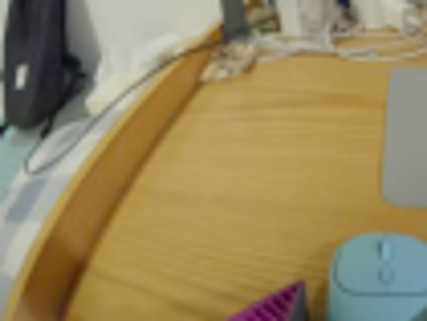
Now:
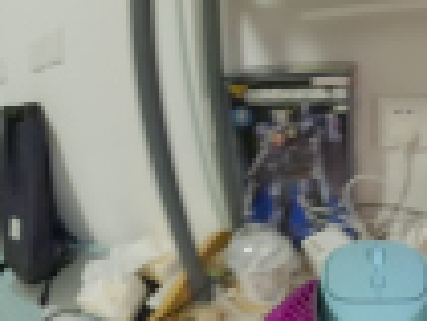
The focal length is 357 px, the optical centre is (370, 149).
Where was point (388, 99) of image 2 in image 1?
out of view
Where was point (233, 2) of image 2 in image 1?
out of view
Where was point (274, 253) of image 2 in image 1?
out of view
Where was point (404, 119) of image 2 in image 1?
out of view
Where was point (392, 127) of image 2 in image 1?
out of view
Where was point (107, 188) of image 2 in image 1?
out of view
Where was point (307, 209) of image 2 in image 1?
out of view
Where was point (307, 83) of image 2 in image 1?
out of view
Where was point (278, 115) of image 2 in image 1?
out of view
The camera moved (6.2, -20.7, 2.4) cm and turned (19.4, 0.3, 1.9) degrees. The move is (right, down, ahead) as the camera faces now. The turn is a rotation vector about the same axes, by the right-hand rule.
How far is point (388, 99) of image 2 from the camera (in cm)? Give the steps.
Match in image 1: out of view, so can't triangulate
Depth ≈ 56.4 cm
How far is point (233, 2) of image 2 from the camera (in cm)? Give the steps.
Match in image 1: out of view, so can't triangulate
Depth ≈ 52.2 cm
